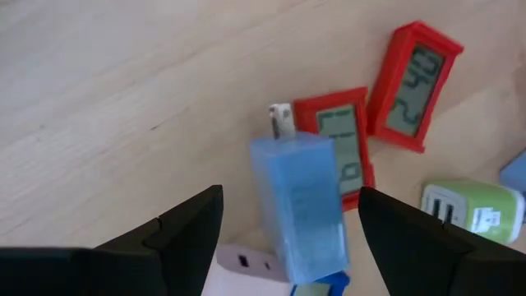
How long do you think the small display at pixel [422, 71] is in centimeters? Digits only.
4.7
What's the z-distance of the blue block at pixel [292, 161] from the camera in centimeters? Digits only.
9.8
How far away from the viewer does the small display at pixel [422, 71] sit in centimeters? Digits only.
14.5
